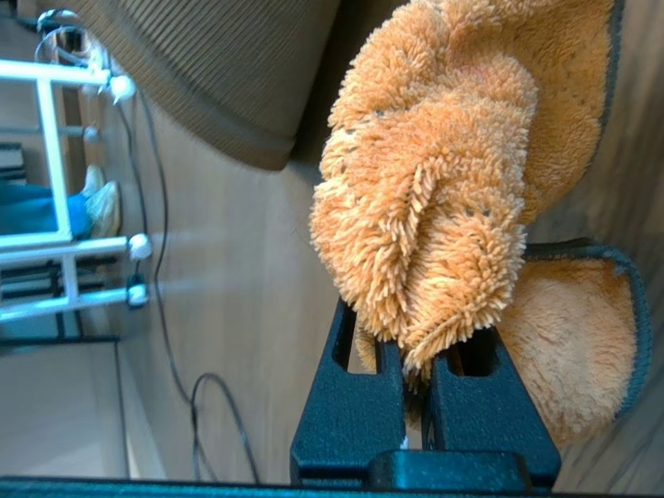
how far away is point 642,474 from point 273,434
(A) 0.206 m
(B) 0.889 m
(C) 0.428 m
C
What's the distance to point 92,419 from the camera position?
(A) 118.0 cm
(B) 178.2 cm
B
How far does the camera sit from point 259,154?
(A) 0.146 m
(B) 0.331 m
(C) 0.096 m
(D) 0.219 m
B
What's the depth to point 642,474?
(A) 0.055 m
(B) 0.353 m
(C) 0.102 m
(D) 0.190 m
D
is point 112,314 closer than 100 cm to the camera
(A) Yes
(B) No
B
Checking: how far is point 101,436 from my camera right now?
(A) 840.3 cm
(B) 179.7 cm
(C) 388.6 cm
B
